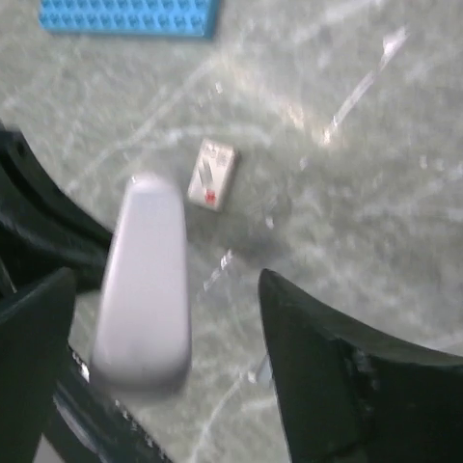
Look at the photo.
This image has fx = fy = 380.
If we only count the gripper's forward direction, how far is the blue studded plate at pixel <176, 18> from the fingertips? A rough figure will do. Roughly 11 inches
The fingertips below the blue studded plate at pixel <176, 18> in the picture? Yes
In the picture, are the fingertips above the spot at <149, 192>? No
